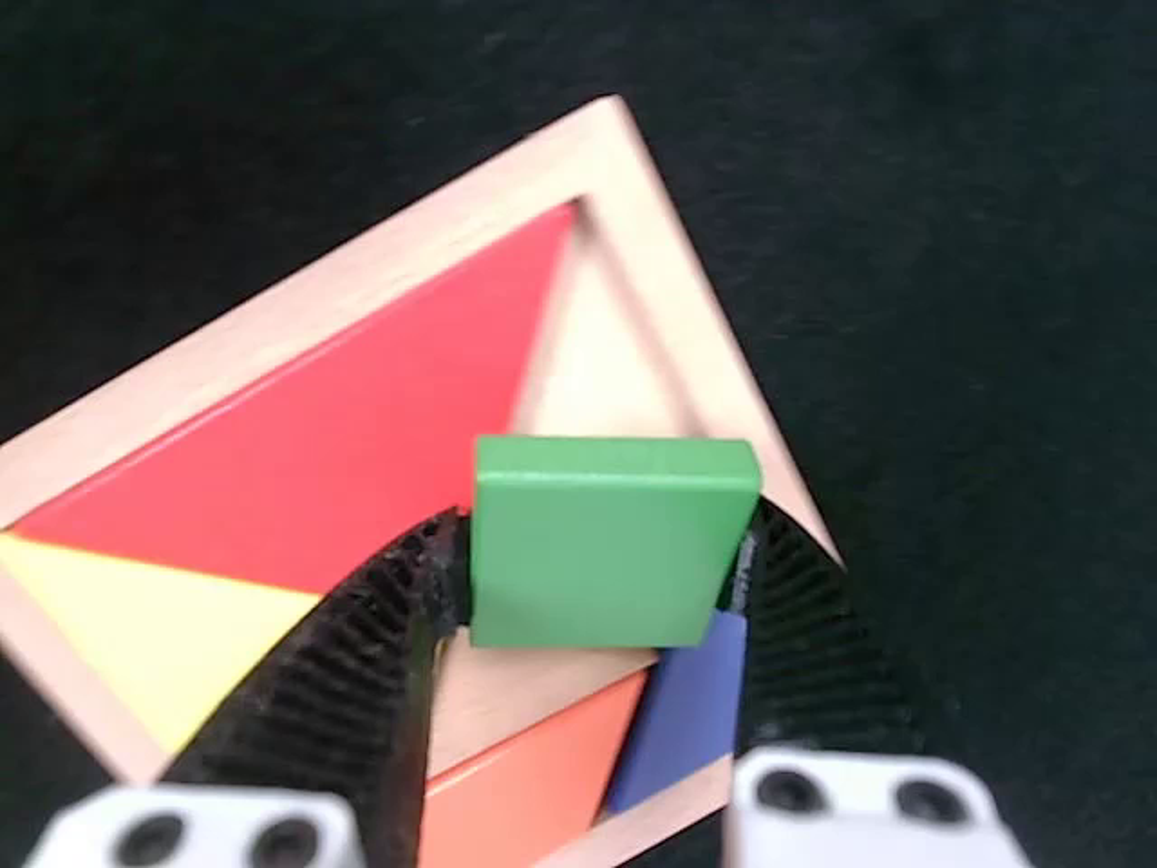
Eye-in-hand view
[request] To reach the red triangle at column 295, row 478, which way would the green square need to slide across the image, right or left?
[reply] left
[request] Look at the green square: is the yellow triangle at column 170, row 637 to its left or its right in the photo?
[reply] left
[request] Answer down or up: on screen, which way is the red triangle at column 295, row 478 from the yellow triangle at column 170, row 637?
[reply] up
[request] With an aperture of 7.2 cm, is the gripper wide enough for the green square? Answer yes or no.
[reply] yes
